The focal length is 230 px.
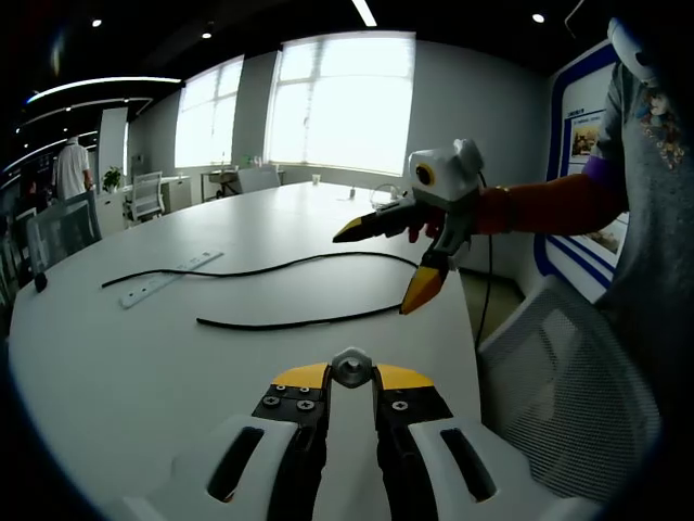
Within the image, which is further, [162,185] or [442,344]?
[162,185]

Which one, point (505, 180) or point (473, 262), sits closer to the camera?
point (505, 180)

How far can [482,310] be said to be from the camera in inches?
72.25

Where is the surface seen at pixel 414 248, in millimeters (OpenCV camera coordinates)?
(197, -47, 697)

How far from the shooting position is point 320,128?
7.885 ft

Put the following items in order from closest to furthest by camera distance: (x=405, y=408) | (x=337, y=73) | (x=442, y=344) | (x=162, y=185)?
(x=405, y=408), (x=442, y=344), (x=337, y=73), (x=162, y=185)

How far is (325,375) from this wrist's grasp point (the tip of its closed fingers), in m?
0.023

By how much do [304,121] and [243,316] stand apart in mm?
2824

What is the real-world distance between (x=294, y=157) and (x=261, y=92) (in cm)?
120.5

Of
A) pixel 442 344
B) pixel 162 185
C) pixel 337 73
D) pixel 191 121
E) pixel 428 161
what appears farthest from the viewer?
pixel 191 121

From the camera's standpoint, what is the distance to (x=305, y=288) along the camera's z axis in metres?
0.429

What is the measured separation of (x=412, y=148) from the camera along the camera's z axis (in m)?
2.097

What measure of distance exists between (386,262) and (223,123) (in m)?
3.854

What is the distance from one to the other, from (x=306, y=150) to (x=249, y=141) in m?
0.977

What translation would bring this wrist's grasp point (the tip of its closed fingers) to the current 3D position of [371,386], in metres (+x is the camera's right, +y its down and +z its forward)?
(0.020, 0.089, 0.130)

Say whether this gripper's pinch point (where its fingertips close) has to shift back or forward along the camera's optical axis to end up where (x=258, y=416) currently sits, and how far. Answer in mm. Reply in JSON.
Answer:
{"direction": "back", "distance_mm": 53}

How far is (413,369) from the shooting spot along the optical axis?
27.4 cm

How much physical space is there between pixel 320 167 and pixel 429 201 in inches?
100.11

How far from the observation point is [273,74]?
2247mm

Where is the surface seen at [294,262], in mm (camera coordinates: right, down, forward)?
(-129, -2, 513)

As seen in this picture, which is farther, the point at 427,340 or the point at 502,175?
the point at 502,175

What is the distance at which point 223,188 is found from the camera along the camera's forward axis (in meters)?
2.786

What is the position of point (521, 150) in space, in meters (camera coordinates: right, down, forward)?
(1.716, -1.139, 1.651)

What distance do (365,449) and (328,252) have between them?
0.475m

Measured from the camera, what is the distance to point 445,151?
0.221 m

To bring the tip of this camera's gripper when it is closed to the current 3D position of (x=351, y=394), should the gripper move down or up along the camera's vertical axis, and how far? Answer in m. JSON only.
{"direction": "down", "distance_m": 0.091}

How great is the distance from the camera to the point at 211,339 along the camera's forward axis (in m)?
0.271
